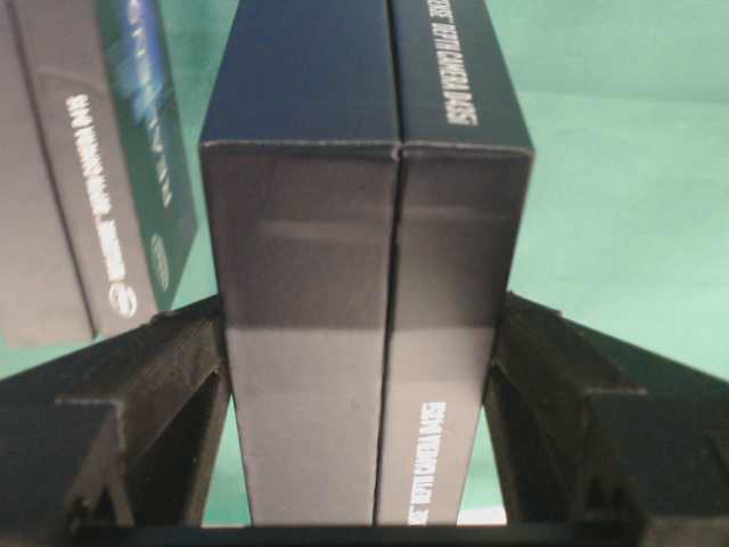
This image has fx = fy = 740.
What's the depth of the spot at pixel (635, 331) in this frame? Close to 36.9 cm.
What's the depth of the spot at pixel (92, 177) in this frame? Close to 22.9 cm.
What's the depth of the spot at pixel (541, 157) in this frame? Close to 33.0 cm.
